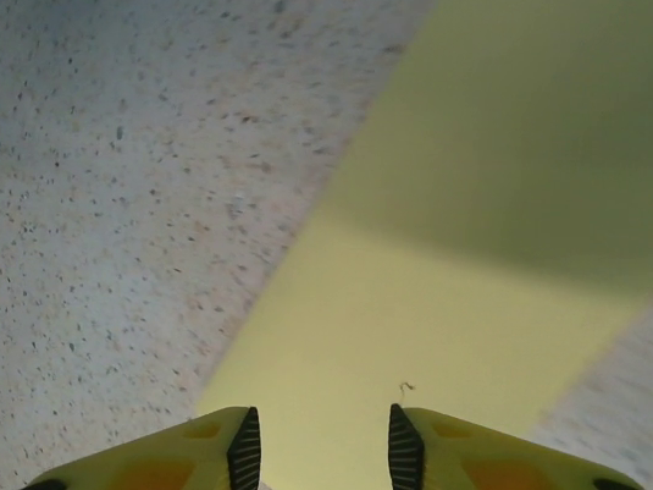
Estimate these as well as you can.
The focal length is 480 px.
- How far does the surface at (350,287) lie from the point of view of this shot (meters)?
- approx. 0.164 meters
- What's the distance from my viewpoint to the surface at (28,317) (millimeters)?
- approx. 235 millimeters
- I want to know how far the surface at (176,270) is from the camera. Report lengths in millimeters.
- approx. 194 millimeters
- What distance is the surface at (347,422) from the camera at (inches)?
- approx. 6.7 inches
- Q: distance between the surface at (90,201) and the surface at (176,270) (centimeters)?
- approx. 5.4 centimeters
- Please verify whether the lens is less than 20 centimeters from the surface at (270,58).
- yes
